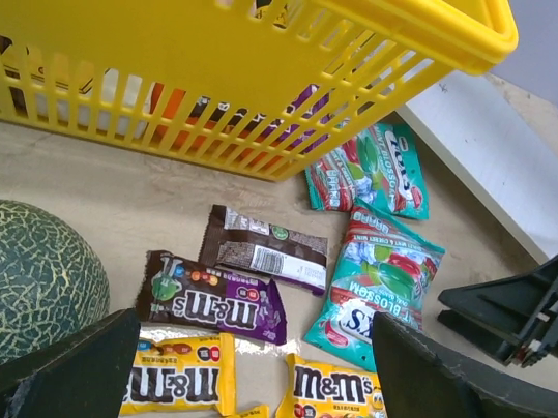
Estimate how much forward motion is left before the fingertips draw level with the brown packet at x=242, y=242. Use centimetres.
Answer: 17.0 cm
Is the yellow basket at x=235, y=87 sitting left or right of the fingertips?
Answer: left
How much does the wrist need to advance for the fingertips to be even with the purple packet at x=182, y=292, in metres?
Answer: 0.113 m
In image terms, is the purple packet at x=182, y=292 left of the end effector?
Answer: yep
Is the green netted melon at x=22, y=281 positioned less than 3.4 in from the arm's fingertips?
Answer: nope
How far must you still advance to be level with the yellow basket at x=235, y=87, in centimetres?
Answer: 18.3 cm
